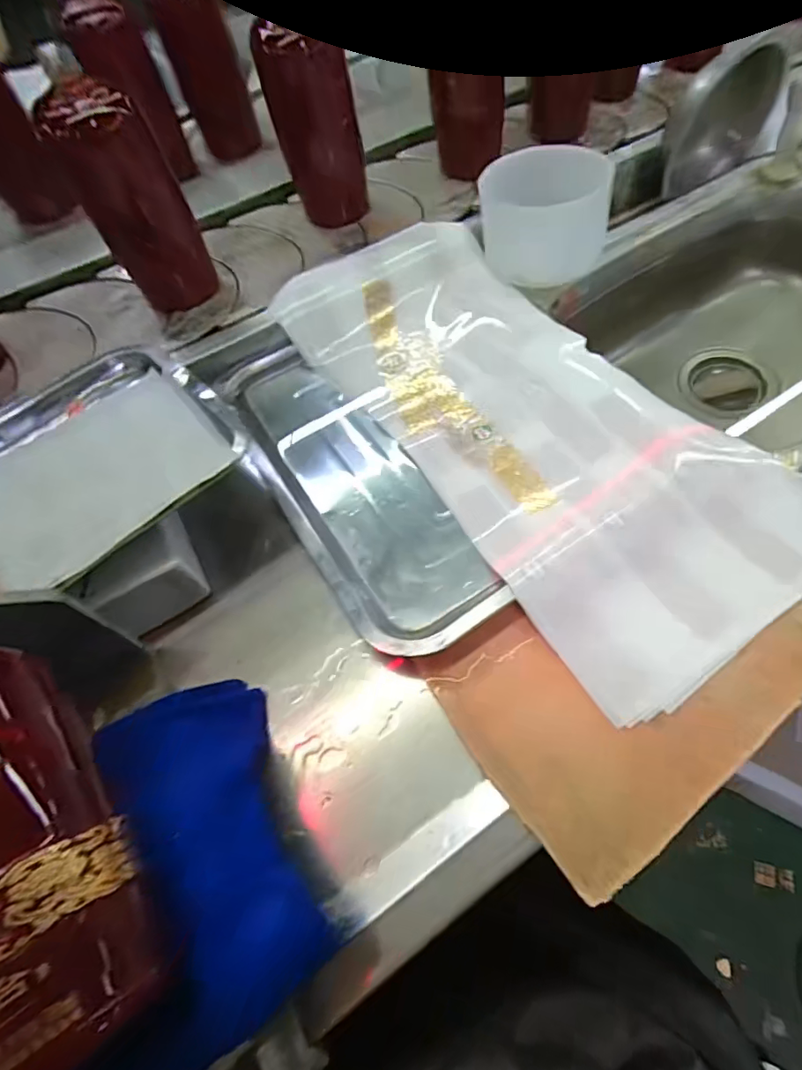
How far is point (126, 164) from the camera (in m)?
0.430
